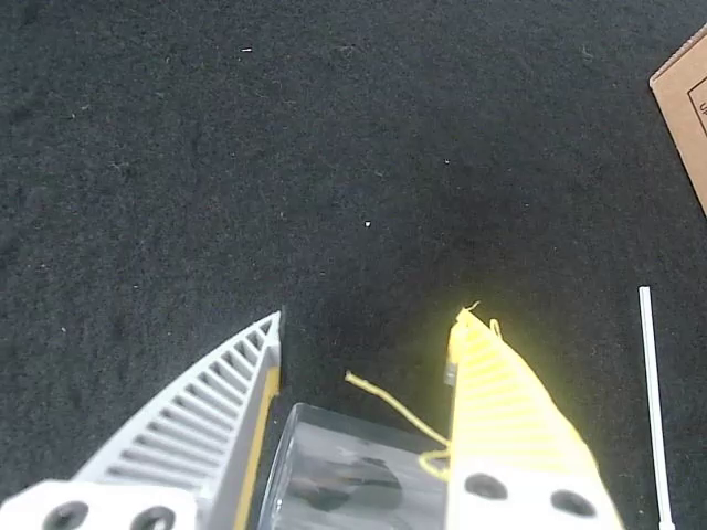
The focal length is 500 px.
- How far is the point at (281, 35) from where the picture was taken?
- Looks like 24.1cm.
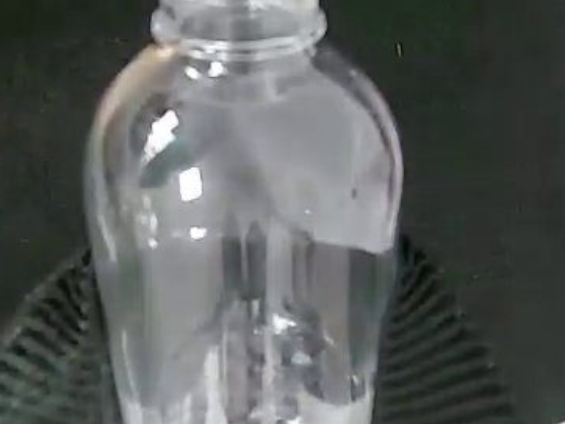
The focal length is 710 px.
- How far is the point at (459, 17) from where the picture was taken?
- Looks like 20.3cm.
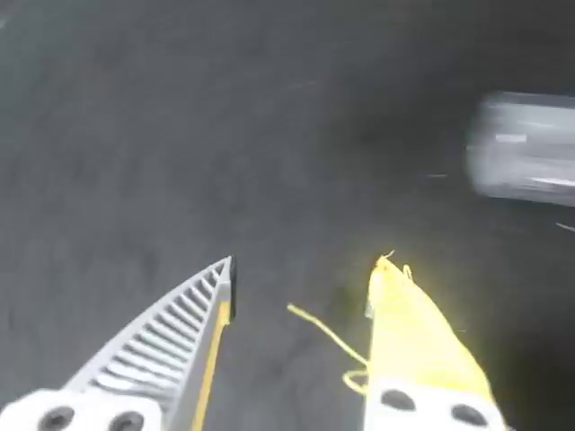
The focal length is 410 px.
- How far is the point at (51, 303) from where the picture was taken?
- Looks like 25.0cm.
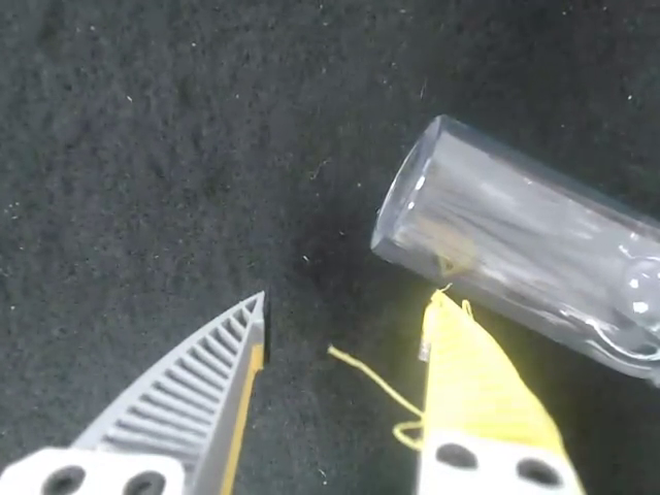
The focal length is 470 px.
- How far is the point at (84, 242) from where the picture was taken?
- Looks like 15.8cm.
